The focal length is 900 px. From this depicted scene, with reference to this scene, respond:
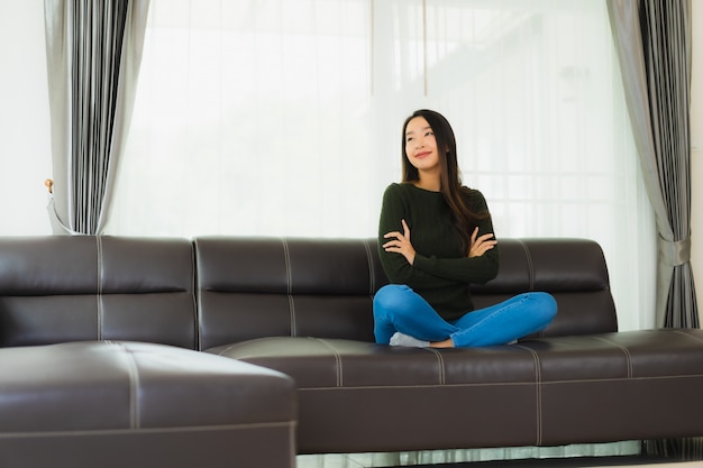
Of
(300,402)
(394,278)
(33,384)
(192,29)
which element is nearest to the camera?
(33,384)

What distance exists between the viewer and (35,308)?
3201mm

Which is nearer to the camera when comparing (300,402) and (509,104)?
(300,402)

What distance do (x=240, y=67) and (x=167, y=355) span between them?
2345 mm

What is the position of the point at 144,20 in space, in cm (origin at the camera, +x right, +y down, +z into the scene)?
(-88, -91, 382)

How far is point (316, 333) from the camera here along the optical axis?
11.2ft

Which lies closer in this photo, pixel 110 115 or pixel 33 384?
pixel 33 384

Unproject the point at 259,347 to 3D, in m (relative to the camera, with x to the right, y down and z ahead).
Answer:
(-0.29, 0.36, 2.90)

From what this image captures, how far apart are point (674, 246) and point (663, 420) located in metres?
1.64

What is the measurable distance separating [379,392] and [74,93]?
1.86m

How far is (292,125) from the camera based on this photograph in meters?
4.12

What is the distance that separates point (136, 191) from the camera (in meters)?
3.90

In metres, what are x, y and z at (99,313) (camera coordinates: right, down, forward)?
(-0.91, 0.29, 3.25)

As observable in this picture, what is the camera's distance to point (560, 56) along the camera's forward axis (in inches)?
177

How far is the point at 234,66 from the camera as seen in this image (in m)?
4.06

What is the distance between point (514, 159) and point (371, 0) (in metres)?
1.03

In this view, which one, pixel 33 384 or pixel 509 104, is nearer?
pixel 33 384

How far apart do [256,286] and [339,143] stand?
1.01 metres

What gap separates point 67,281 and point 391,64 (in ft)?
6.05

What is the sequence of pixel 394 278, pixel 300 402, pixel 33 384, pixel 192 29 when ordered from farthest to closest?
pixel 192 29 > pixel 394 278 > pixel 300 402 > pixel 33 384

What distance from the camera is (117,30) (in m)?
3.76

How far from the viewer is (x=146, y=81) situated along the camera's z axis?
394 cm

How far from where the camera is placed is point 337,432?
275 centimetres
